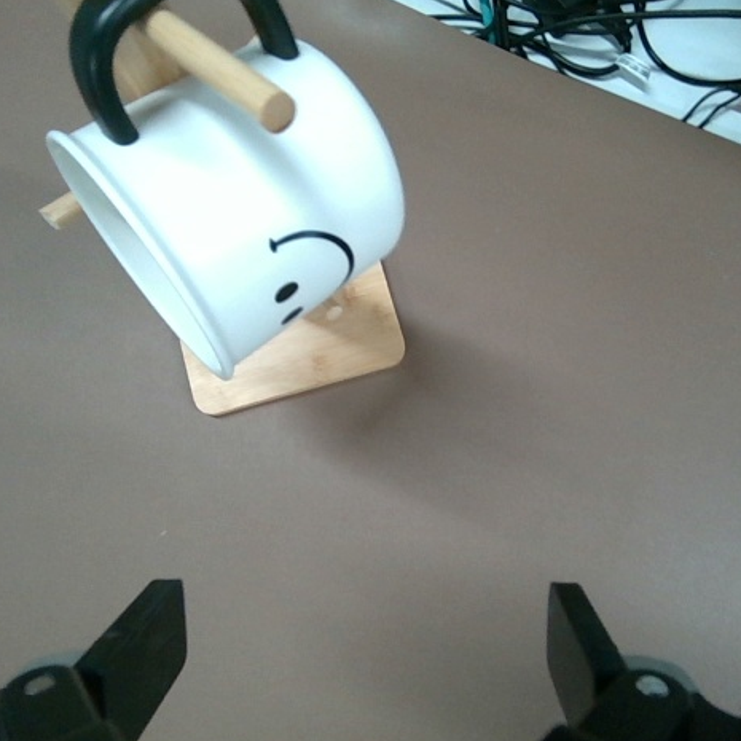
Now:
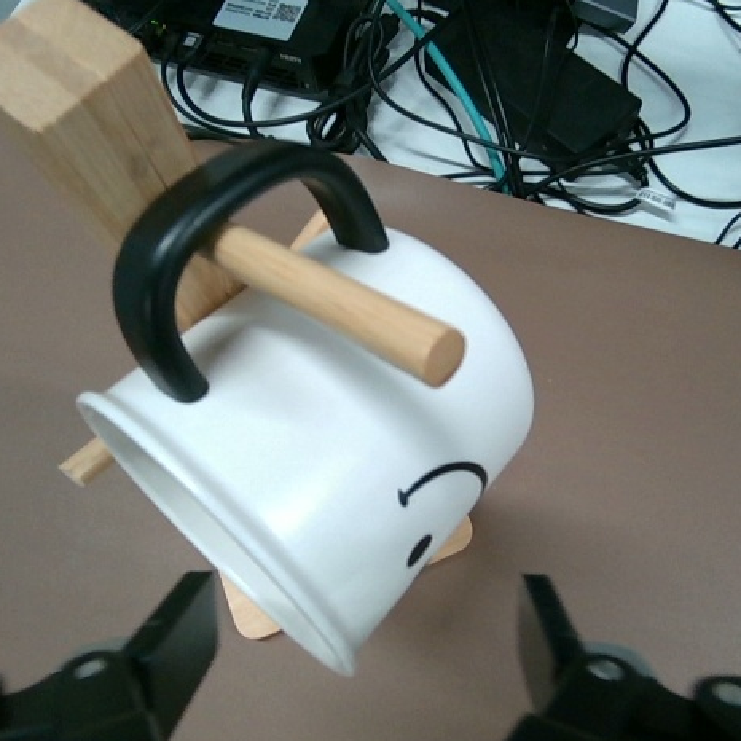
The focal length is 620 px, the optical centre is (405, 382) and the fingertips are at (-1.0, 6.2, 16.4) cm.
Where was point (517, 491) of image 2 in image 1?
[448, 322]
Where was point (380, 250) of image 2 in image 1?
[291, 58]
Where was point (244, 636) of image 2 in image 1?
[202, 412]
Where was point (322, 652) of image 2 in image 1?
[210, 358]
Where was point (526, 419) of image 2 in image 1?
[399, 218]
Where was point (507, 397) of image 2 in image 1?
[377, 189]
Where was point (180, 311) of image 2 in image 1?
[129, 79]
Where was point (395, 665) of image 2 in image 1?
[326, 450]
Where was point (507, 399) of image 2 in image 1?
[377, 191]
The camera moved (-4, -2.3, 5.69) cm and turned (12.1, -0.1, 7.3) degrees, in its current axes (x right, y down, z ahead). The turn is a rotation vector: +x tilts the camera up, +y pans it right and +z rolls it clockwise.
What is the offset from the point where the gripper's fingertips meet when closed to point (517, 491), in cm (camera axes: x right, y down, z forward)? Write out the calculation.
Same point in image 1: (448, 322)
Lens distortion: small
Corrected for the turn = (448, 322) rotated by (-12.1, 0.1, -7.3) degrees = (450, 448)
Shift in x = 450 − 517 = -67 px
Pixels from centre = 450 − 405 = 45 px
Depth = (focal length × move right − pixels from centre × move ahead) ÷ shift = (620 × (-4) − 45 × 5.69) ÷ (-67) = (-2480 − 256.05) ÷ (-67) = -2736.05 ÷ (-67) = 40.8 cm
Right of the camera = (x − centre x) × depth ÷ focal length = (517 − 405) × 40.8 ÷ 620 = 7.4 cm
Down from the camera = (y − centre y) × depth ÷ focal length = (491 − 382) × 40.8 ÷ 620 = 7.2 cm
Offset = (right, down, depth) − fingertips = (7.4, 7.2, 40.8) − (-1.0, 6.2, 16.4) = (8.4, 1.0, 24.4) cm
Between the fingers? no
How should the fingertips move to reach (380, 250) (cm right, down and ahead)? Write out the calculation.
Same point in image 1: (291, 58)
Lens distortion: small
Corrected for the turn = (291, 58) rotated by (-12.1, 0.1, -7.3) degrees = (272, 225)
Shift in x = 272 − 380 = -108 px
Pixels from centre = 272 − 405 = -133 px
Depth = (focal length × move right − pixels from centre × move ahead) ÷ shift = (620 × (-4) − (-133) × 5.69) ÷ (-108) = (-2480 − (-756.77)) ÷ (-108) = -1723.23 ÷ (-108) = 16.0 cm
Right of the camera = (x − centre x) × depth ÷ focal length = (380 − 405) × 16.0 ÷ 620 = -0.6 cm
Down from the camera = (y − centre y) × depth ÷ focal length = (250 − 382) × 16.0 ÷ 620 = -3.4 cm
Offset = (right, down, depth) − fingertips = (-0.6, -3.4, 16.0) − (-1.0, 6.2, 16.4) = (0.4, -9.6, -0.4) cm
Between the fingers? no
